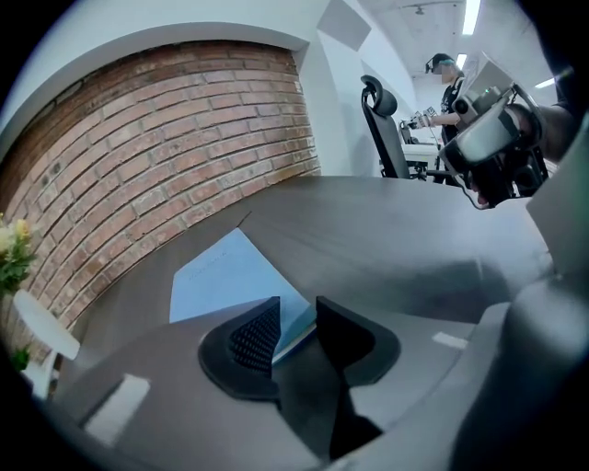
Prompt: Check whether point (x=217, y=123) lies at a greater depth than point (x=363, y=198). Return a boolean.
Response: true

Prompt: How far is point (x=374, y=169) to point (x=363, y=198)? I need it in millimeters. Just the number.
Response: 638

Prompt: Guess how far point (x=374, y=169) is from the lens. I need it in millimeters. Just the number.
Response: 732

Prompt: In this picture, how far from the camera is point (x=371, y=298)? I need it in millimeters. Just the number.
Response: 112

